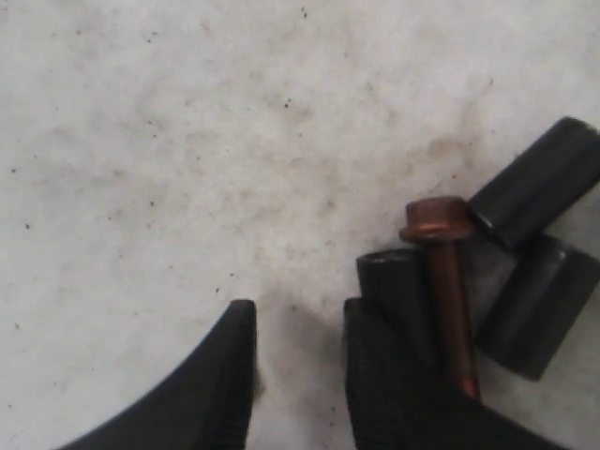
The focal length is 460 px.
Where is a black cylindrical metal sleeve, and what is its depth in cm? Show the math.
Pixel: (557, 169)
Edges: (520, 154), (566, 207)
Span in pixels = sqrt((566 - 520)^2 + (207 - 154)^2) = 70 px
Physical span ≈ 1.7 cm
Distance = focal length * physical span / span in pixels = 460 * 1.7 / 70 = 11.2 cm
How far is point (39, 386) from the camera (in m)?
0.149
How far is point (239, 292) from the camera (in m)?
0.139
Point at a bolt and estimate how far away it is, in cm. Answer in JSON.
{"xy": [438, 222], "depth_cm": 11.6}
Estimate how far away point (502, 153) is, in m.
0.127
